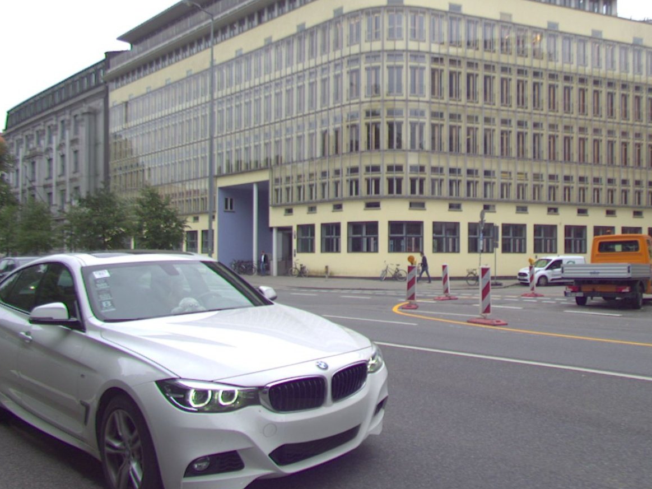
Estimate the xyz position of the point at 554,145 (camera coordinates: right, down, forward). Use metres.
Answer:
(15.48, -6.56, 36.37)

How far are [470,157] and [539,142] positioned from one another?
233 inches

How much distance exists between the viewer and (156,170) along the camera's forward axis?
54.2 metres

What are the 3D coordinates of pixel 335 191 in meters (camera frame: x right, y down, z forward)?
(0.72, -3.40, 36.87)

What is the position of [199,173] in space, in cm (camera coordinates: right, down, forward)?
(-1056, -586, 4897)

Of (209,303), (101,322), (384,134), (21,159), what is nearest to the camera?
(209,303)

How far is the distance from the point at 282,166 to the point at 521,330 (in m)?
30.6

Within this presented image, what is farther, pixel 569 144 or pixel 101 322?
pixel 569 144

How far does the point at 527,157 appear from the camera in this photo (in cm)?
3610

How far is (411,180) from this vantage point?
1350 inches

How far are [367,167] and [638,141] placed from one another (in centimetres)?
2062

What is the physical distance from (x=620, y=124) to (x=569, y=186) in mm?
6272

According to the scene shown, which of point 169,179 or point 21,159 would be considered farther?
point 21,159

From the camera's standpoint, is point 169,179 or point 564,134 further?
point 169,179

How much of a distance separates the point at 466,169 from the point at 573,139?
876 cm

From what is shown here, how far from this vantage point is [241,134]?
4399cm

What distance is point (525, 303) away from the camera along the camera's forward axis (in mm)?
18848

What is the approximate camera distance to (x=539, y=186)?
36.2 meters

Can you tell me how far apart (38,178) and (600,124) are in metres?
68.1

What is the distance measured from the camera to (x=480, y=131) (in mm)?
35315

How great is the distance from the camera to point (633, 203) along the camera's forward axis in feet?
125

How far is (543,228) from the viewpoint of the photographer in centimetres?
3656

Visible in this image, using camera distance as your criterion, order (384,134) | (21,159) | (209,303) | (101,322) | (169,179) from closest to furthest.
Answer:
1. (209,303)
2. (101,322)
3. (384,134)
4. (169,179)
5. (21,159)
